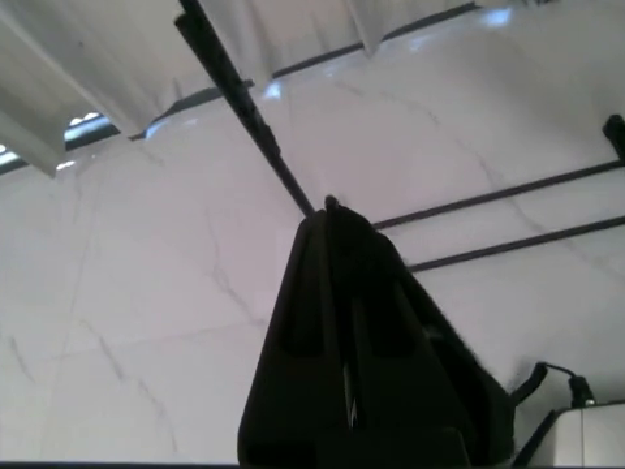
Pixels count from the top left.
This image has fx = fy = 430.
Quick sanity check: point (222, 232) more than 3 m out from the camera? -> No
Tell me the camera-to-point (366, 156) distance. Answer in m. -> 1.24
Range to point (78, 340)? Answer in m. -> 1.25
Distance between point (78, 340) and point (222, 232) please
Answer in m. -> 0.55
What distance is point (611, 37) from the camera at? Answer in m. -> 1.18
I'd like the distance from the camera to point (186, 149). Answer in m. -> 1.51
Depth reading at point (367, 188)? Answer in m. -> 1.19
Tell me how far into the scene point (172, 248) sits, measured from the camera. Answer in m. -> 1.31
